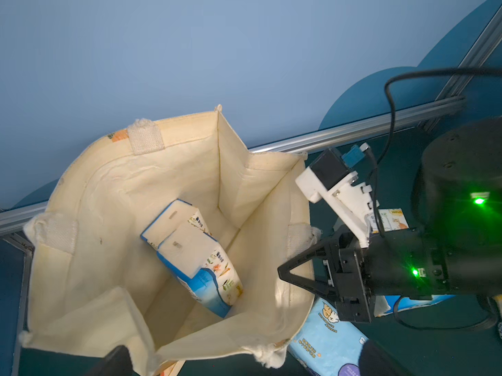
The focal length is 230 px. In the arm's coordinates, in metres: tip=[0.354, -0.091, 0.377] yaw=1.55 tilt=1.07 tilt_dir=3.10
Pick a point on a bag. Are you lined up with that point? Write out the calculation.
Bag: pixel (200, 265)
Going straight down, the gripper lands at: (237, 369)
Error right in the picture ≈ -0.053 m
Error up in the picture ≈ 0.108 m
Picture right, in the arm's axes = (cos(yaw), sin(yaw)) = (cos(1.55), sin(1.55)) = (0.021, 1.000)
Picture up, in the arm's axes = (-sin(yaw), cos(yaw)) = (-1.000, 0.021)
Move = error right × picture right + error up × picture up = -0.053 × (0.021, 1.000) + 0.108 × (-1.000, 0.021) = (-0.109, -0.051) m
Target = tip + move = (0.354, -0.091) + (-0.109, -0.051) = (0.245, -0.142) m
Distance to move = √((-0.109)² + (-0.051)²) = 0.120 m
Lined up (within 0.02 m)? 0.120 ≥ 0.02, so no
